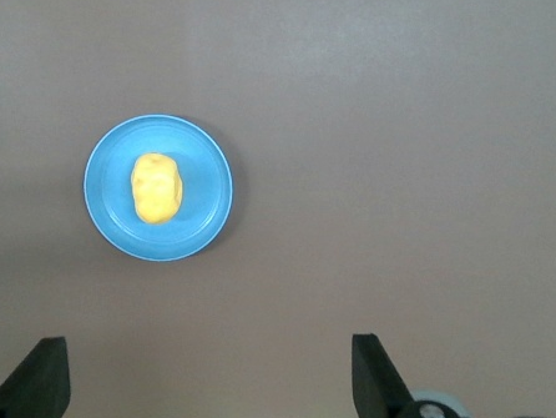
Prompt: How much is the width of the plate in centimeters?
Response: 19.8 centimetres

Prompt: How much is the width of the potato in centimeters?
Response: 6.2 centimetres

Prompt: Along whichever side is longest, how long is the potato in centimeters?
Response: 8.9 centimetres

Prompt: Measure the potato @ (157, 187) to the plate @ (205, 207), straight line. Measure in centimeters.
Response: 8.0 centimetres

